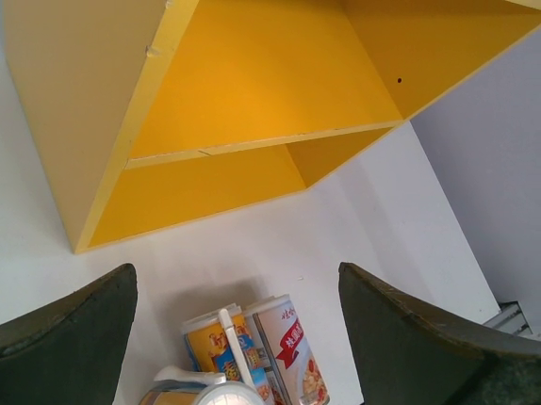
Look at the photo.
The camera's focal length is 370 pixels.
Is the tool center point of the end effector to the right of the white-red can near [291, 356]?
A. Yes
B. No
B.
camera frame: the location of the white-red can near [291, 356] relative to the white spoon near [237, 349], as left/right, up/down, forward/back distances?
A. 5.6 centimetres to the right, 1.9 centimetres down, 3.4 centimetres forward
B. 5.6 centimetres to the left, 1.9 centimetres down, 3.4 centimetres forward
A.
